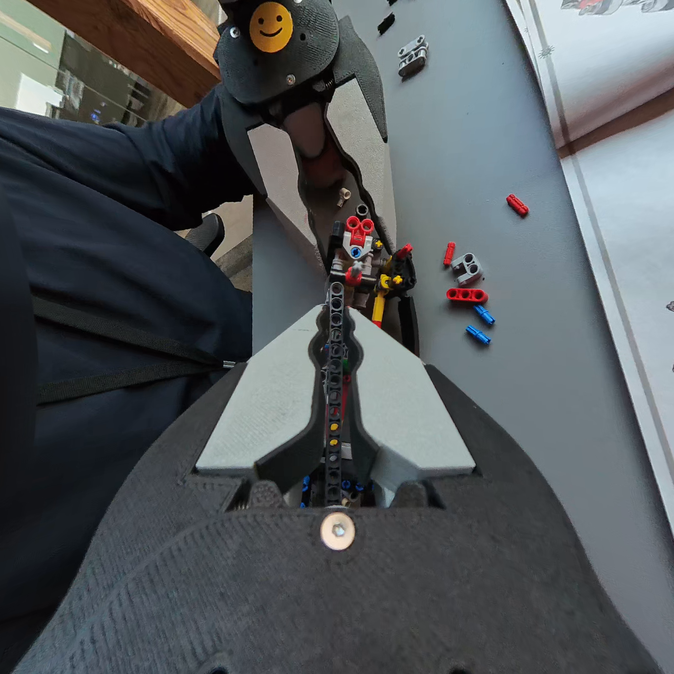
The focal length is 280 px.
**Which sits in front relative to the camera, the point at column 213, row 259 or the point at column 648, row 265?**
the point at column 648, row 265

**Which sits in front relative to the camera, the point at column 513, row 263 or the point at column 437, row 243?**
the point at column 513, row 263

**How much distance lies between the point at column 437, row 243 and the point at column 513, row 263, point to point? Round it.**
0.05 metres

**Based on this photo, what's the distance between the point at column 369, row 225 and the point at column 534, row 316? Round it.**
0.11 metres

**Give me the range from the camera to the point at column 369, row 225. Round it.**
0.16 metres

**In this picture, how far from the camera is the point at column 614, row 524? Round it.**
0.13 metres

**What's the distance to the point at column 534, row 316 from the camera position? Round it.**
0.16 metres

